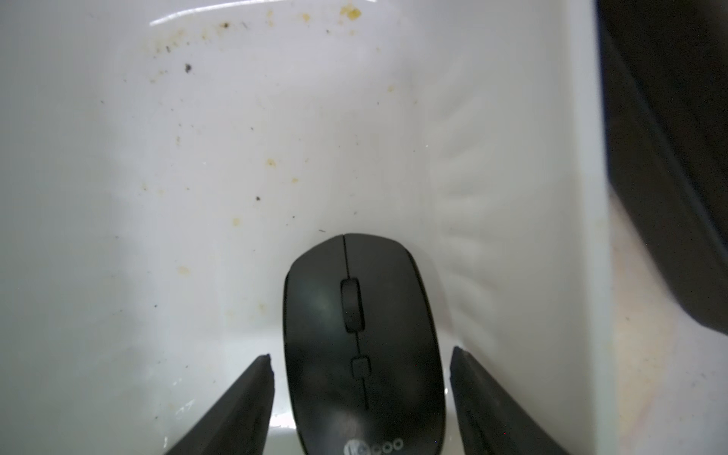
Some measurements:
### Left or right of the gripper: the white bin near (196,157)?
Left, that's it.

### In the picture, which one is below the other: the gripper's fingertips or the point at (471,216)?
In the picture, the gripper's fingertips are below the point at (471,216).

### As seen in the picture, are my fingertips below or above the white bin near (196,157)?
In the picture, the fingertips are below the white bin near (196,157).

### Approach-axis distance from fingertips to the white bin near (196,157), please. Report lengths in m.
0.049 m forward.

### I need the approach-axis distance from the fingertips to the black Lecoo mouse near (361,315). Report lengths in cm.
Close to 0.8 cm.

